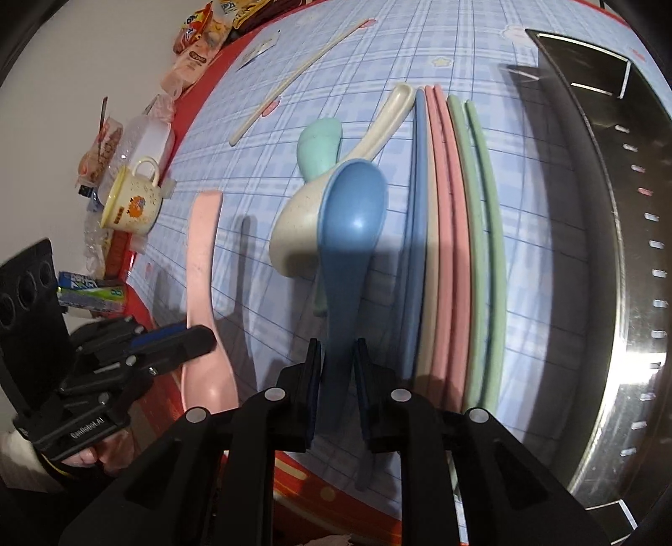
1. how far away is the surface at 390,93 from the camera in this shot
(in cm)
15 cm
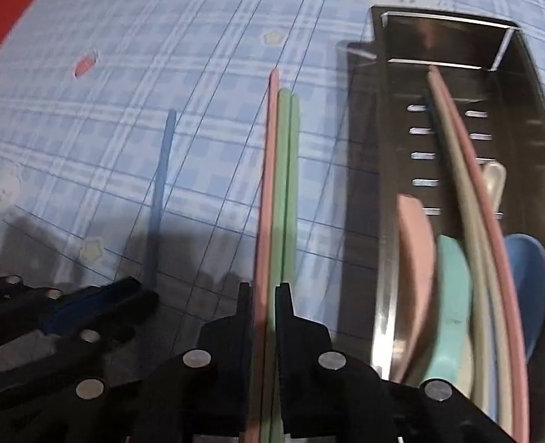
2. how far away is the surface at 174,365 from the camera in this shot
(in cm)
8 cm
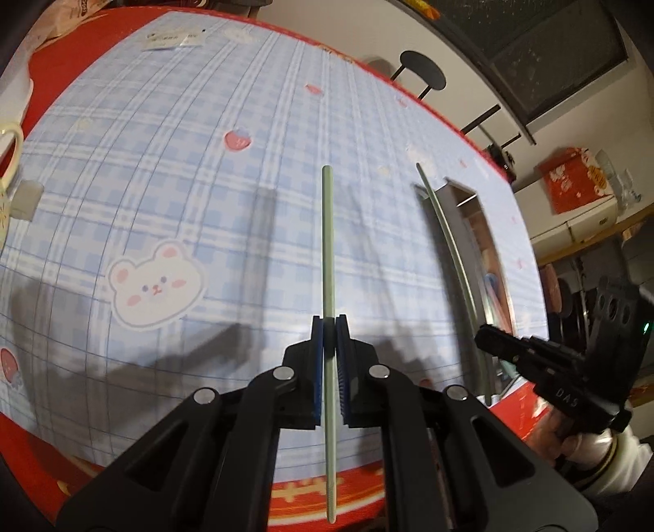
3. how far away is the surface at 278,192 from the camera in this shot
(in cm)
20 cm
